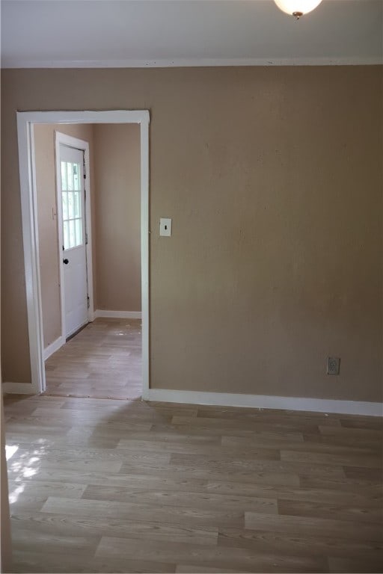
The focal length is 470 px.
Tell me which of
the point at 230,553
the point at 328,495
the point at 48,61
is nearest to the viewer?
the point at 230,553

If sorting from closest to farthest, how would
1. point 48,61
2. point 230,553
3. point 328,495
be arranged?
point 230,553
point 328,495
point 48,61

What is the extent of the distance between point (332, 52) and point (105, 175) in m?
3.24

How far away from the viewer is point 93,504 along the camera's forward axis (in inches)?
95.3

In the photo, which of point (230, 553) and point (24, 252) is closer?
point (230, 553)

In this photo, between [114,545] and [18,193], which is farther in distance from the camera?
[18,193]

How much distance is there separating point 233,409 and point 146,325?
0.91 meters

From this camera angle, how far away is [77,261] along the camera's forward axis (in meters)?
5.30

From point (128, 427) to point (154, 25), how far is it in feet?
8.15

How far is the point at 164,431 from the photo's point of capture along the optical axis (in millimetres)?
3182

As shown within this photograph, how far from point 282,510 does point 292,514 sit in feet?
0.19

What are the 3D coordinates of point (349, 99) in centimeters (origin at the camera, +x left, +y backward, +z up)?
(-106, -315, 125)

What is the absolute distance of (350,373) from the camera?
3.43m

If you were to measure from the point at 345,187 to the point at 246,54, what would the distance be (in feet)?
3.60

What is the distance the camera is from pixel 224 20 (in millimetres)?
2473

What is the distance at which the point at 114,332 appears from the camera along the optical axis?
5.30m

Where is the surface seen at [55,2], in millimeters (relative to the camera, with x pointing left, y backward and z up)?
(665, -2309, 1395)

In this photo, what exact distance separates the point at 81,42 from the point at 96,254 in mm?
3165

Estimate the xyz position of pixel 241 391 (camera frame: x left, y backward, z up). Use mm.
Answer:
(-373, -3537, -783)

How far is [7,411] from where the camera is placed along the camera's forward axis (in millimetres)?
3430

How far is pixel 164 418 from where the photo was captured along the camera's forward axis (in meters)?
3.37

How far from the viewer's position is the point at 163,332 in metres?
3.56

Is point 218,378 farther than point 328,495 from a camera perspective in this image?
Yes
